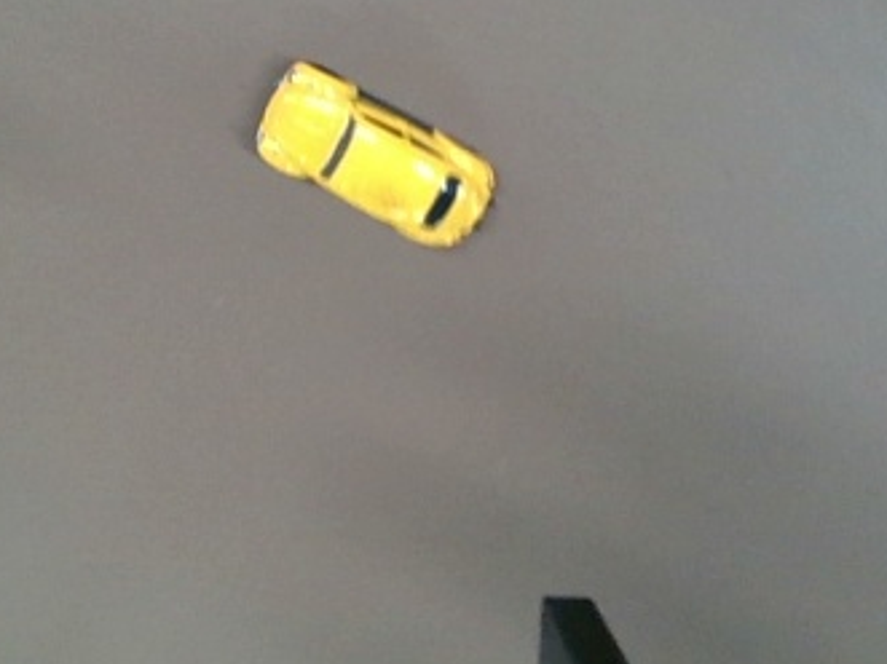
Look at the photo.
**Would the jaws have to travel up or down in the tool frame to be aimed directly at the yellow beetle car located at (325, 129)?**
Up.

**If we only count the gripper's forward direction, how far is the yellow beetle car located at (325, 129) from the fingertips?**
0.289m.

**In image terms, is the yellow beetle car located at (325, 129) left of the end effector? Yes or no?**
No.

